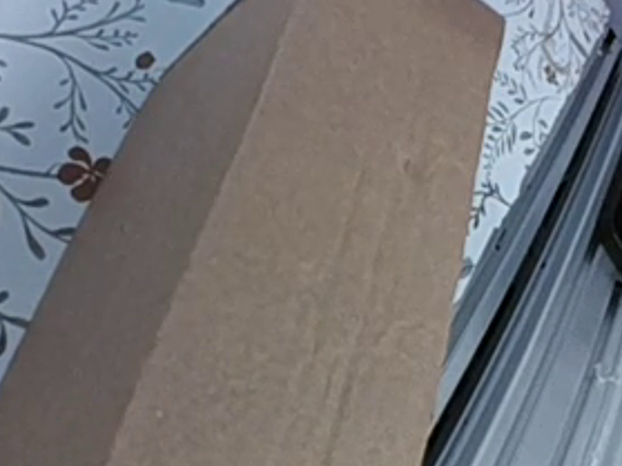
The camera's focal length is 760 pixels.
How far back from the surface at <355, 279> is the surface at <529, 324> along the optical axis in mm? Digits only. 200
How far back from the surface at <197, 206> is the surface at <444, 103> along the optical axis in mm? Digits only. 35
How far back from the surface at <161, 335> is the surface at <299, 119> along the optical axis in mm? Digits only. 30
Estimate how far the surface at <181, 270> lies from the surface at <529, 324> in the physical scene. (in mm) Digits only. 247
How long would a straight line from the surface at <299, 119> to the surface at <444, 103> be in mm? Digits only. 39
